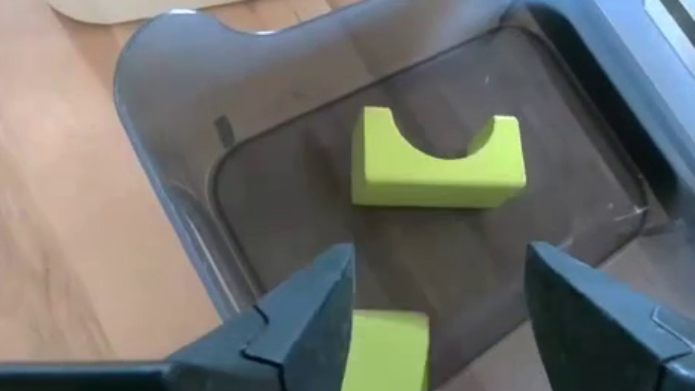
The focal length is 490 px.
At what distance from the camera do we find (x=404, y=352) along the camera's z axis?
15.5cm

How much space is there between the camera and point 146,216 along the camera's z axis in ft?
0.60

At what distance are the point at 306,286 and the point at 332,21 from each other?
106 mm

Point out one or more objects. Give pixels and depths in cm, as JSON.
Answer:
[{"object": "small green block", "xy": [386, 337], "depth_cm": 15.6}, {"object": "green arch block", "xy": [439, 166], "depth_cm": 17.4}]

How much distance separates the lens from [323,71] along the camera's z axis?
0.20 metres

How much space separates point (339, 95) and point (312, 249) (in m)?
0.07

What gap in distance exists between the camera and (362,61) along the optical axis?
0.680 ft

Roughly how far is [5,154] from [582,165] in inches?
9.10

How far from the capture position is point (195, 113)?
6.32 inches

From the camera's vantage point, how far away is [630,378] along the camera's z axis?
0.208 feet

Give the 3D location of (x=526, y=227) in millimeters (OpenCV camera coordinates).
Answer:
(78, 14, 207)

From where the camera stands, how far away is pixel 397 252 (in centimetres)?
19.5

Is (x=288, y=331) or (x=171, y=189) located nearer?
(x=288, y=331)

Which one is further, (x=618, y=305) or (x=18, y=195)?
(x=18, y=195)

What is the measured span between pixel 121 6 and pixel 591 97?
21.0cm

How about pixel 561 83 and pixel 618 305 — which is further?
pixel 561 83

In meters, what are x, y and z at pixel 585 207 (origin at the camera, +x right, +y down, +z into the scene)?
(0.108, 0.006, 0.214)

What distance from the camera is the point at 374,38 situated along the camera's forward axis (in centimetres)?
19.4
